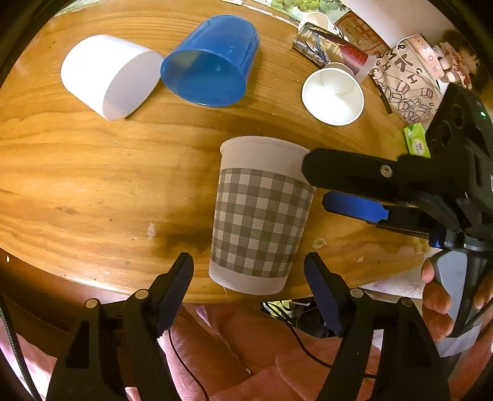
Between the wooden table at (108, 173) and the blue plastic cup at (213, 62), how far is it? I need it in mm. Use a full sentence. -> The Euclidean distance from the blue plastic cup at (213, 62) to the wooden table at (108, 173) measures 114 millimeters.
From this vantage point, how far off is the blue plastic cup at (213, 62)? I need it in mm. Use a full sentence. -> Looking through the camera, the blue plastic cup at (213, 62) is about 104 millimeters away.
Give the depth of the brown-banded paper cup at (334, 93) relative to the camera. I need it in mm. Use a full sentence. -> The brown-banded paper cup at (334, 93) sits 165 millimeters from the camera.
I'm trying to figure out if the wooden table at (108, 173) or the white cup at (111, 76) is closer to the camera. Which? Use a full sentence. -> From the camera's viewpoint, the closer of the wooden table at (108, 173) and the white cup at (111, 76) is the white cup.
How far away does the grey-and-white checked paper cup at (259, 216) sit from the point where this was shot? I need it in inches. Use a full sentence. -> The grey-and-white checked paper cup at (259, 216) appears at a camera distance of 3.7 inches.
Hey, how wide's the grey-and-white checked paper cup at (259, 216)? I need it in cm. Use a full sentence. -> To fit around the grey-and-white checked paper cup at (259, 216), the fingers should spread 5.4 centimeters.
